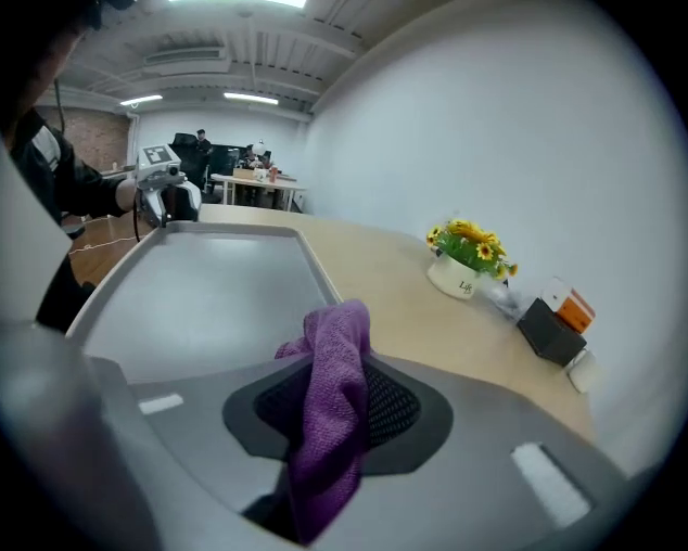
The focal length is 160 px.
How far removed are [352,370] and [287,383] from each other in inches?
1.38

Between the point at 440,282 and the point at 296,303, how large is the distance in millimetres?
320

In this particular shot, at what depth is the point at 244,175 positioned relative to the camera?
119.1cm

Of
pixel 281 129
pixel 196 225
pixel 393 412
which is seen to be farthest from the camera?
pixel 281 129

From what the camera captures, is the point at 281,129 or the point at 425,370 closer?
the point at 425,370

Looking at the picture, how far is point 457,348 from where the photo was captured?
196 millimetres

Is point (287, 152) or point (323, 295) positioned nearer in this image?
point (323, 295)

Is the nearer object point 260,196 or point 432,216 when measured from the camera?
point 432,216

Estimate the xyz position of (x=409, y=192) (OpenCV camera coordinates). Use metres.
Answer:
(0.402, -0.508, 0.900)

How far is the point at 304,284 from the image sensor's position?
204 mm

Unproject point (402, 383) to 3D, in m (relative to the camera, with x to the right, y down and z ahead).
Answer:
(0.026, 0.048, 0.063)

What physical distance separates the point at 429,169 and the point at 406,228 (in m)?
0.366

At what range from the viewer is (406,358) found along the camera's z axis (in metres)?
0.165

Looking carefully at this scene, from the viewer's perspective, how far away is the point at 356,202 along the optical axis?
1428 mm

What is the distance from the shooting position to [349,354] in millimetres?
91

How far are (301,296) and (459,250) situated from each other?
0.346 m

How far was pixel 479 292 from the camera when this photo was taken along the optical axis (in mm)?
411

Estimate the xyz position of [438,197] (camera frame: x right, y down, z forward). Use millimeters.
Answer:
(490, -399, 729)

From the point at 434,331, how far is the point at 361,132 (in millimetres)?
1890

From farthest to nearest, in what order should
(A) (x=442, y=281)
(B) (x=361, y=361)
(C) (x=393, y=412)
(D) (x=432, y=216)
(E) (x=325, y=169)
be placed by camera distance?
(E) (x=325, y=169)
(D) (x=432, y=216)
(A) (x=442, y=281)
(B) (x=361, y=361)
(C) (x=393, y=412)

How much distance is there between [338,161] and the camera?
1766 millimetres

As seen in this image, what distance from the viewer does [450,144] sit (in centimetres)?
62.0

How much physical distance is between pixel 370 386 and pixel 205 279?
20.1 centimetres
